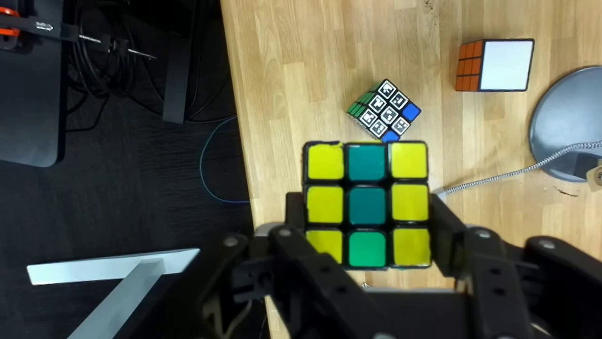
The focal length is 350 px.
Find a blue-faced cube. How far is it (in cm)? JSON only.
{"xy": [383, 111], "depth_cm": 38.8}
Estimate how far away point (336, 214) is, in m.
0.149
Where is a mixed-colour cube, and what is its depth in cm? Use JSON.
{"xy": [364, 177], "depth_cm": 15.2}
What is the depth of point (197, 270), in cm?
10.1
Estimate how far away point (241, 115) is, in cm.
44.8
